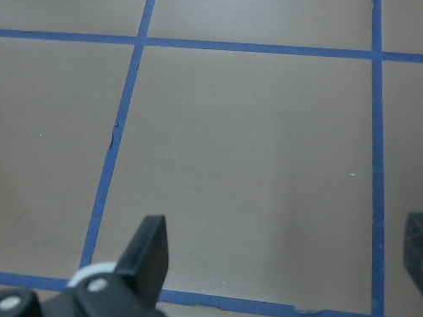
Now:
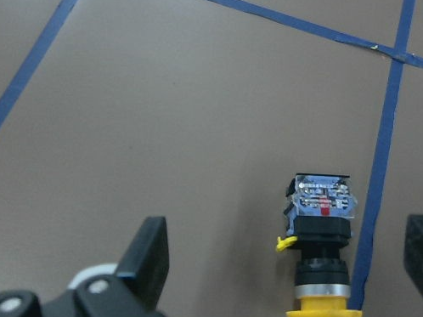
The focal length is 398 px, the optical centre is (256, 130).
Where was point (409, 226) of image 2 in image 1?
on the gripper
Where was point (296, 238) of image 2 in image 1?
out of view
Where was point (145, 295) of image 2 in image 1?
on the gripper
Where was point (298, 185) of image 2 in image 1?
out of view
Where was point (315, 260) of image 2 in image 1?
out of view
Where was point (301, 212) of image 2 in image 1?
out of view
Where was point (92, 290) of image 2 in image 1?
on the gripper
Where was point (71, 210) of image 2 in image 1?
out of view
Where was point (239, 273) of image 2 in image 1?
out of view
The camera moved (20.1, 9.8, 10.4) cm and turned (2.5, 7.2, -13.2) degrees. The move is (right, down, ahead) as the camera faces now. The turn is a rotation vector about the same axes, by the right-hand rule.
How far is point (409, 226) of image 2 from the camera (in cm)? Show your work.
Same point in image 1: it moves with the camera, so can't triangulate
Depth by eye ≈ 14.0 cm
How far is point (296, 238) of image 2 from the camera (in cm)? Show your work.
Same point in image 1: out of view, so can't triangulate
Depth by eye ≈ 21.8 cm
